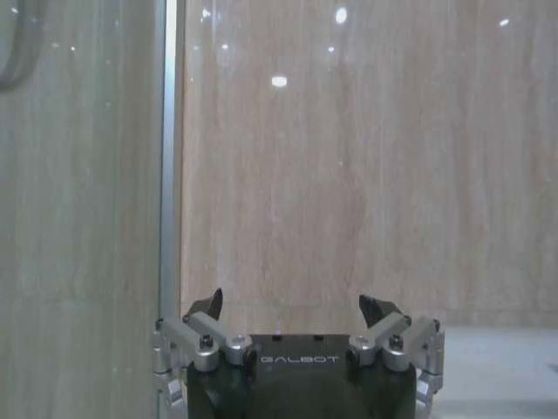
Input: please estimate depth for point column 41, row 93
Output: Approx. 61.7 centimetres
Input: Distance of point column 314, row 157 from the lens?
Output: Approx. 55.4 centimetres
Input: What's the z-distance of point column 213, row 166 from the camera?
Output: Approx. 56.3 centimetres
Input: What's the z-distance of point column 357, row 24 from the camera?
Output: Approx. 57.6 centimetres
